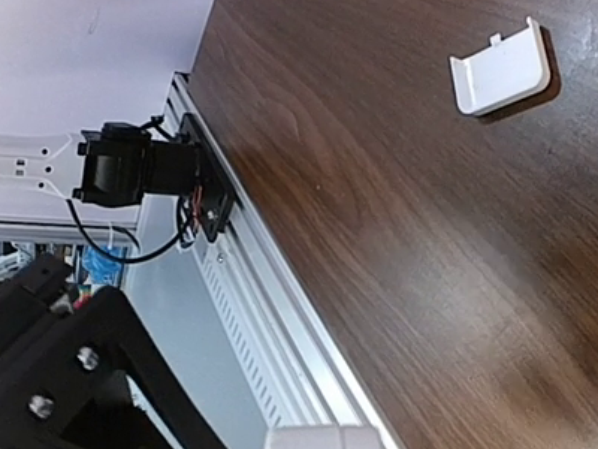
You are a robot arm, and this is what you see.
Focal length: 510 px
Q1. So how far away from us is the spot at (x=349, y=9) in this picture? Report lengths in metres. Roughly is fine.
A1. 0.36 m.

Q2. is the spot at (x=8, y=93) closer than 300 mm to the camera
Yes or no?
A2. No.

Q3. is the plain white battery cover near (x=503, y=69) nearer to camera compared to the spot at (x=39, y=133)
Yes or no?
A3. Yes.

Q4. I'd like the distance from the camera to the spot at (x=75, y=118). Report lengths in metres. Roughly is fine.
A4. 0.70 m.

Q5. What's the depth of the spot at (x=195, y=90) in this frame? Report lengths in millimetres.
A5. 649 mm.

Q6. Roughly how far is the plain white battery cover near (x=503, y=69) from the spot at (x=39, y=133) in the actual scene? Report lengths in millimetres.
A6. 665 mm.

